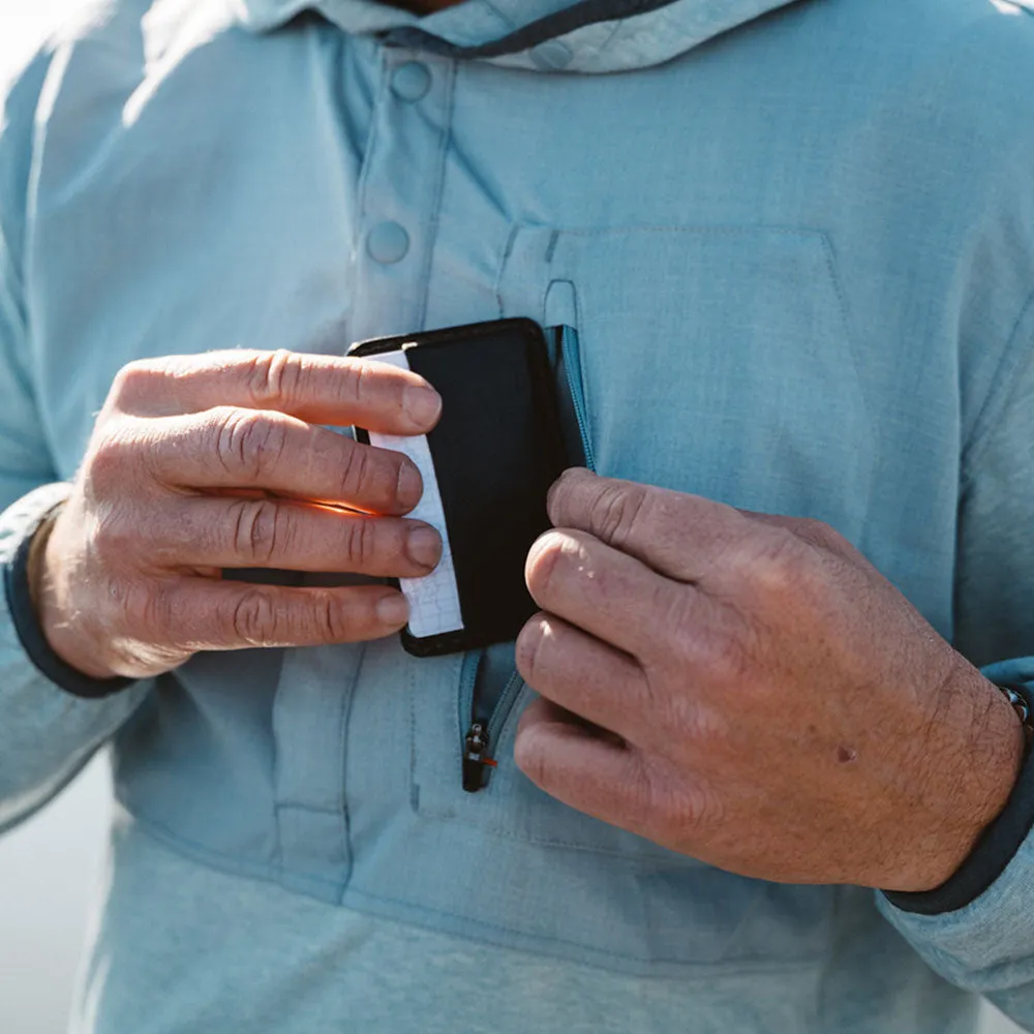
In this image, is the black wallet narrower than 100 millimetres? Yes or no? Yes.
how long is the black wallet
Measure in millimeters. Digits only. 97
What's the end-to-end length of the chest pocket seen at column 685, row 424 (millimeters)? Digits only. 187
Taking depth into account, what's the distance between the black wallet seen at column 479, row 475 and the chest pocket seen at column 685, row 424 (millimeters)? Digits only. 63
